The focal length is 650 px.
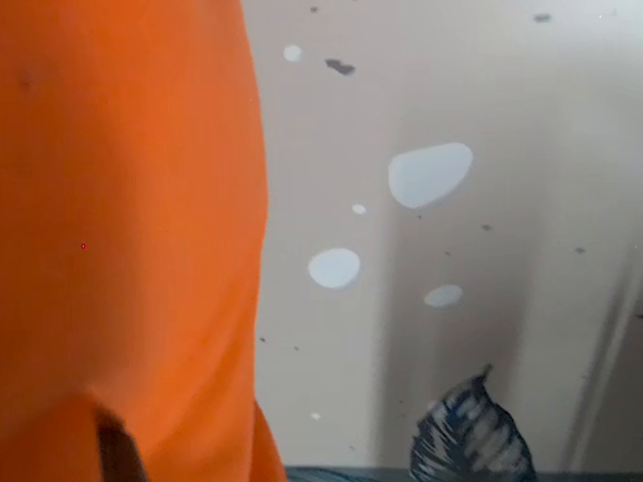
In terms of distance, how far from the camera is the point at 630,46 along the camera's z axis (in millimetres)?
270

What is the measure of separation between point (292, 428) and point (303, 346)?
0.064m

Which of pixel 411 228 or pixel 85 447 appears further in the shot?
pixel 411 228

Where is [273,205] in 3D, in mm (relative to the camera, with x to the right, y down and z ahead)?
(-21, -14, 296)

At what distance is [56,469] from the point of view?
74mm

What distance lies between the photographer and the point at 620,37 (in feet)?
0.875

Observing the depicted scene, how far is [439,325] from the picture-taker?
0.358 m

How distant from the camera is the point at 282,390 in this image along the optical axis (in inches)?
14.98

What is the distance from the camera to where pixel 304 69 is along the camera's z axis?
10.00 inches

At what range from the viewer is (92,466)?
7.6cm

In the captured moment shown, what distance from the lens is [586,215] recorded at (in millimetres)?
321

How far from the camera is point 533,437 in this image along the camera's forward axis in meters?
0.420

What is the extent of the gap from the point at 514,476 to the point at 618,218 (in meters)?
0.175

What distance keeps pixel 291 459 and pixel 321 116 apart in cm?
22.5

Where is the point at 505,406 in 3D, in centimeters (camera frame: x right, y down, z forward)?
(8.3, 7.3, 40.2)

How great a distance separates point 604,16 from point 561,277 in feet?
0.390

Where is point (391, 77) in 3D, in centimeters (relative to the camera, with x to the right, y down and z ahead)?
(2.5, -5.8, 26.3)

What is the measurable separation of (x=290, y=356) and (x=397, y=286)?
6.7cm

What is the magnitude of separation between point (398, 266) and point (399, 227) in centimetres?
2.2
